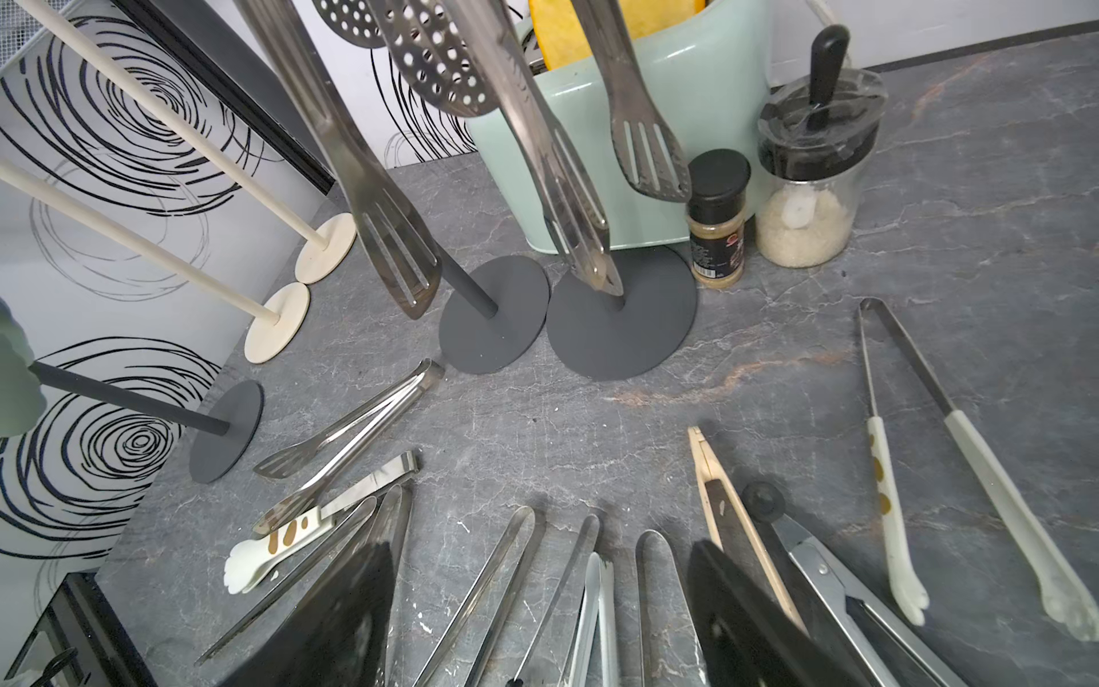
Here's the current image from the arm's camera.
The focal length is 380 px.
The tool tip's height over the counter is 20.2 cm.
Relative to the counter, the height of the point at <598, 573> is 2.3 cm.
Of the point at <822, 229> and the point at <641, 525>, the point at <641, 525> is lower.
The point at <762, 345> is 0.0 cm above the counter.
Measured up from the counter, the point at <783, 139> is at 10.8 cm.
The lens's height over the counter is 30.0 cm.
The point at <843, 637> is 1.6 cm above the counter.
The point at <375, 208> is 22.6 cm above the counter.
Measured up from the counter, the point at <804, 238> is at 3.3 cm.
